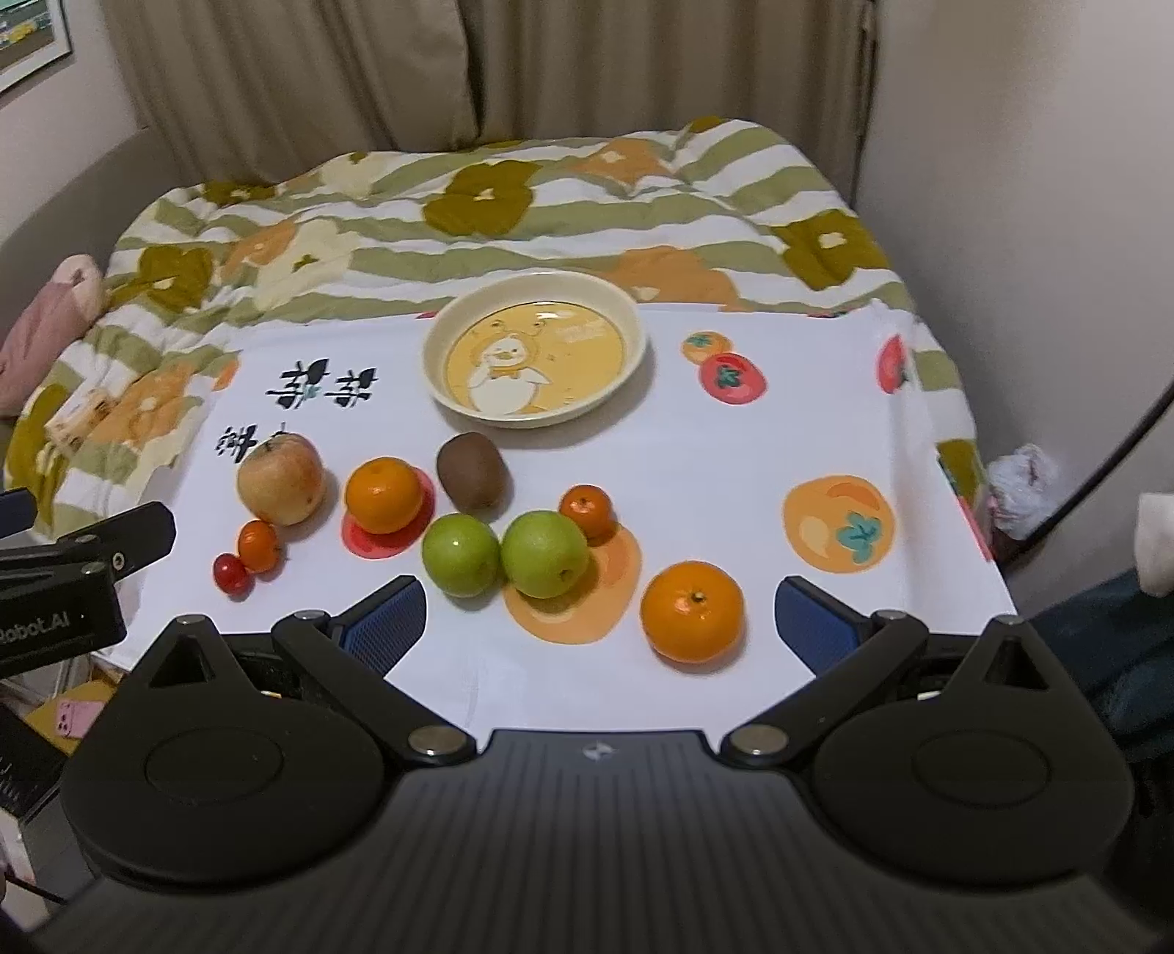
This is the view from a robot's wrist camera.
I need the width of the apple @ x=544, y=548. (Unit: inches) 2.1 inches.
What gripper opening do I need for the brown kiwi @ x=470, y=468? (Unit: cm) 4.7 centimeters.
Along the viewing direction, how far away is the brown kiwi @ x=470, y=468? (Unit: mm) 379 millimeters.
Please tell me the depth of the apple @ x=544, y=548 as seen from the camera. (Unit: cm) 32.2 centimeters.
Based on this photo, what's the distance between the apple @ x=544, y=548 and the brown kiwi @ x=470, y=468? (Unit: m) 0.092 meters.
